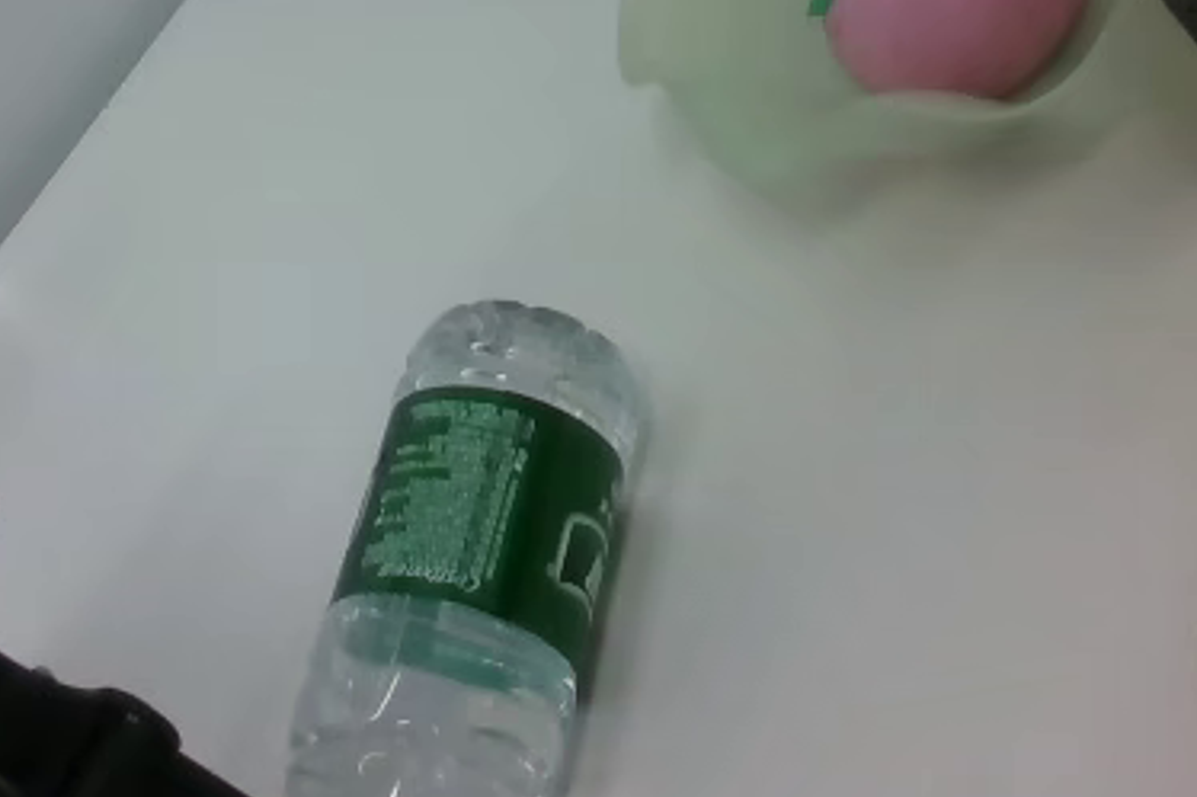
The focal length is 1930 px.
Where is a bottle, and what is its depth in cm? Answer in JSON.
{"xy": [449, 667], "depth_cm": 41.2}
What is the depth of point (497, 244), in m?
0.593
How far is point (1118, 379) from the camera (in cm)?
39.9
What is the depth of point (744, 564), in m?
0.439
